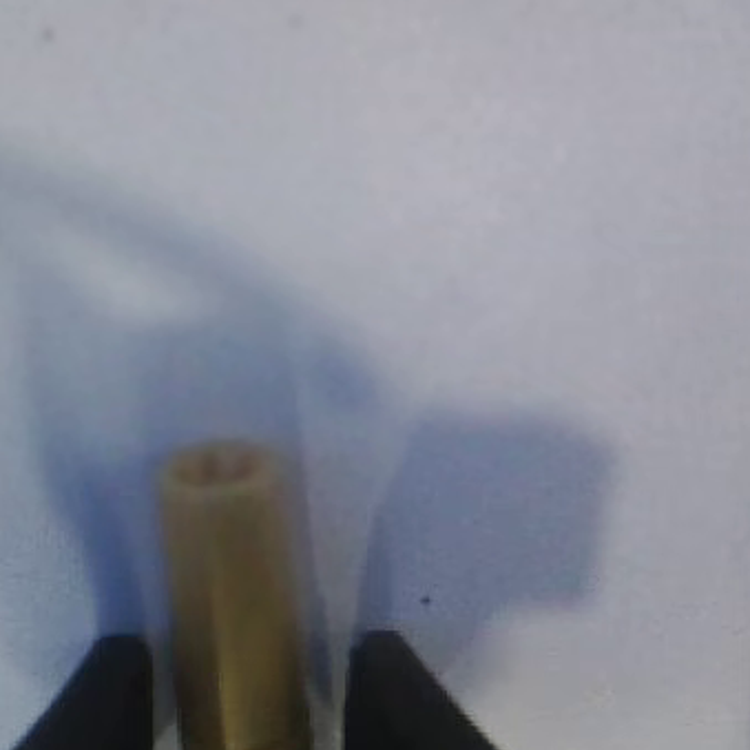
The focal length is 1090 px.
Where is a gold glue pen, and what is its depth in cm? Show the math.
Position in the image: (237, 660)
Endpoints: (180, 724), (306, 712)
Span in the image = sqrt((306 - 180)^2 + (724 - 712)^2) = 127 px
True span ≈ 1.3 cm
Depth = focal length * true span / span in the image = 1090 * 1.3 / 127 = 11.2 cm
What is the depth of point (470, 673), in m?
0.125
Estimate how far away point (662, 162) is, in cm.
10.3
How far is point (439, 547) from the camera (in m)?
0.117
